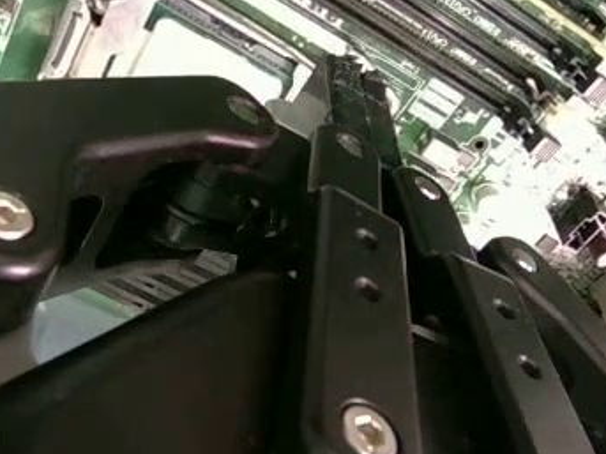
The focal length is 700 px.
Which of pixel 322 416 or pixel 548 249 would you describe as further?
pixel 548 249

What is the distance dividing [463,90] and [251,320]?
135 mm

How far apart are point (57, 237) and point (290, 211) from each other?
4.6 cm

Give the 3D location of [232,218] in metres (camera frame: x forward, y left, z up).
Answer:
(0.117, 0.012, 0.001)

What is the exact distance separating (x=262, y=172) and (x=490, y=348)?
0.047 m

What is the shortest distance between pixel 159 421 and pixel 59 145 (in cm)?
3.9

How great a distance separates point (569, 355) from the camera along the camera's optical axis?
114 millimetres

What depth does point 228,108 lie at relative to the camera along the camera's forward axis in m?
0.117

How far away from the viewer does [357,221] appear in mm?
103

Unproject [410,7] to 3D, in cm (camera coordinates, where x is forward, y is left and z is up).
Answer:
(18.8, -2.9, 5.8)

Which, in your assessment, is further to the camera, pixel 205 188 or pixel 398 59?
pixel 398 59

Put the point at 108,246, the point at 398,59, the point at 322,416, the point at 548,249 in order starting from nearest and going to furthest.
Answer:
the point at 322,416, the point at 108,246, the point at 398,59, the point at 548,249

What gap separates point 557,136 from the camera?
19.2 cm

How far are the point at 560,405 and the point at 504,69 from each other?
0.127 metres

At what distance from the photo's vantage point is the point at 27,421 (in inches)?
2.37

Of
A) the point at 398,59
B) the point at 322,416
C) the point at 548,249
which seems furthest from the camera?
the point at 548,249

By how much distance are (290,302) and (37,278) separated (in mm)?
32

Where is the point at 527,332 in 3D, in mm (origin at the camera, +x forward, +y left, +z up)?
(100, -32, -15)

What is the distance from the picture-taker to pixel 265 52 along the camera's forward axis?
195 millimetres

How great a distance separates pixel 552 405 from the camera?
0.288 ft

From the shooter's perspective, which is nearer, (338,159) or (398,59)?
(338,159)

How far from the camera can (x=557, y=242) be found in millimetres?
232

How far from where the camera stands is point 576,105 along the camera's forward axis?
189mm
